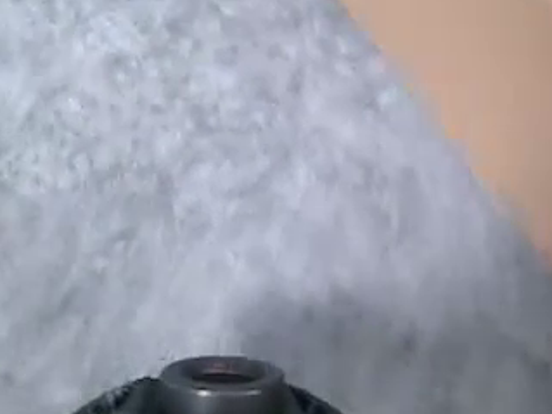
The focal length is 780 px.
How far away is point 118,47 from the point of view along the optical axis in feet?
0.462

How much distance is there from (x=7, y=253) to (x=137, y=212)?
0.082 feet

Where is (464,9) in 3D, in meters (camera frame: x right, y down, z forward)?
(0.024, -0.025, 0.103)

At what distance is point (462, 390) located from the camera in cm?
15.3

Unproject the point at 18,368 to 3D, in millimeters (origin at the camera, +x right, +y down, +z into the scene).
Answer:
(-49, 30, 145)

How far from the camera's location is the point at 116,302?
0.476 ft

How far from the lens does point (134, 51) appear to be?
14.1cm

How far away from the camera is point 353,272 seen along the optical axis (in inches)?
5.86

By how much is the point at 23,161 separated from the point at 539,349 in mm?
105

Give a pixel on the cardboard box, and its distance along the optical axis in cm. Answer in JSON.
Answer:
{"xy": [507, 122], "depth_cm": 11.8}

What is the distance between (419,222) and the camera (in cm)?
14.9

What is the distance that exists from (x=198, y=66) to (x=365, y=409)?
0.240 ft

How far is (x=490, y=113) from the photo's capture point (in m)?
0.122

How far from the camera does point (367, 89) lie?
146 millimetres
